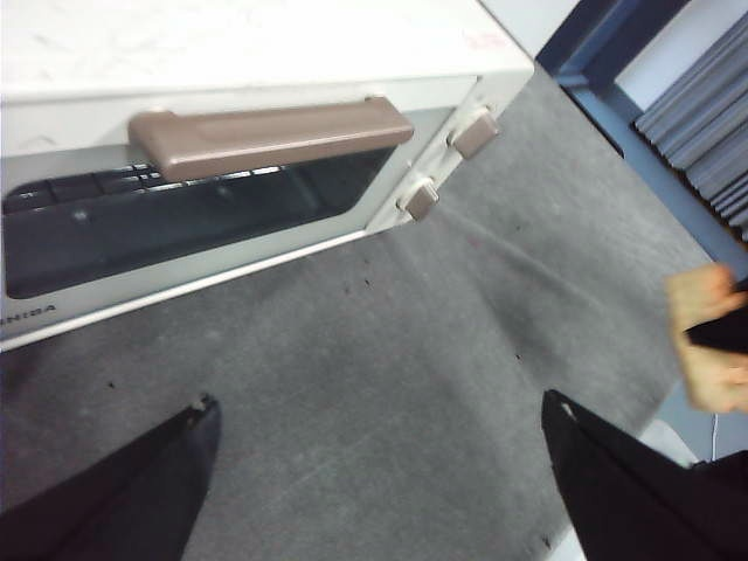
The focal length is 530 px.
Please say whether the handle @ (191, 146) lies to the right of the robot's hand.
no
how much further forward from the fingertips to the handle @ (191, 146)
9.2 cm
Looking at this wrist-camera photo, should the end effector go up or down to be pointed right at the handle @ (191, 146)?
up
